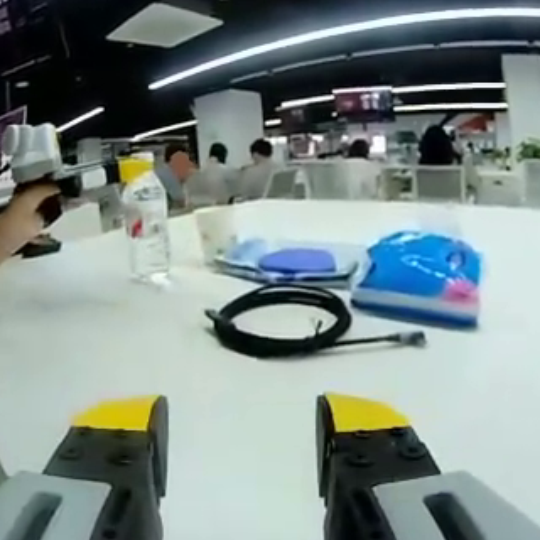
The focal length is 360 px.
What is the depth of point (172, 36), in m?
4.137
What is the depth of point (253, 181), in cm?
376.1
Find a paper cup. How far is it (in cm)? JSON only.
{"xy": [215, 223], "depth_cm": 52.8}
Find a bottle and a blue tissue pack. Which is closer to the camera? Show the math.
Bottle: at (144, 194), depth ≈ 45.4 cm
Blue tissue pack: at (417, 275), depth ≈ 29.7 cm
Depths: 29.7 < 45.4
Closer to the camera: blue tissue pack
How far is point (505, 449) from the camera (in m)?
0.127
